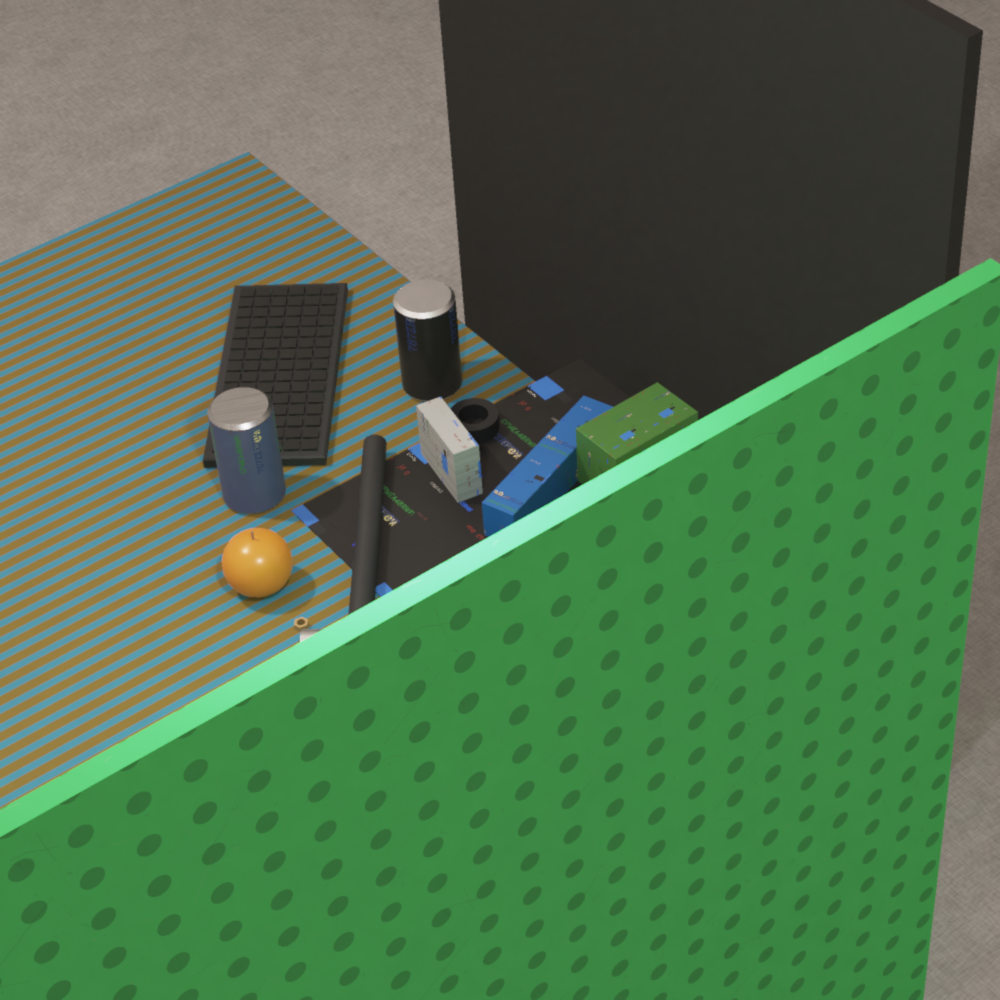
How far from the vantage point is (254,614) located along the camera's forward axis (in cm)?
229.0

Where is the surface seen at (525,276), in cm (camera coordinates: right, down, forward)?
(3.4, -29.9, 310.8)

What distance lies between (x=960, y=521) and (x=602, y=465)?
1.557 feet

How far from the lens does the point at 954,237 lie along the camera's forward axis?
234.2 cm

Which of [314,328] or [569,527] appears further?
[314,328]

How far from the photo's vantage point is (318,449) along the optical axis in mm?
2446

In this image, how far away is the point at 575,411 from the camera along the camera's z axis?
241.6 centimetres

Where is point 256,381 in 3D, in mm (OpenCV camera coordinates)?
(-265, -129, 2532)

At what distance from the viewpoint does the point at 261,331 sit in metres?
2.59

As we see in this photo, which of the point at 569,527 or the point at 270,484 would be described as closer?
the point at 569,527

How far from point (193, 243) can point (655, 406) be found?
2.224ft

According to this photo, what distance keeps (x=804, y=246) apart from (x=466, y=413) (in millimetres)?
419

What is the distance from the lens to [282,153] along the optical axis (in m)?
4.17

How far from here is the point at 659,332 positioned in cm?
288.7

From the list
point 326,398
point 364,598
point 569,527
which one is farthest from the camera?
point 326,398

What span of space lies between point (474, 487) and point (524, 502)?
8.8cm

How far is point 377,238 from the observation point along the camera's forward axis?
3.96m
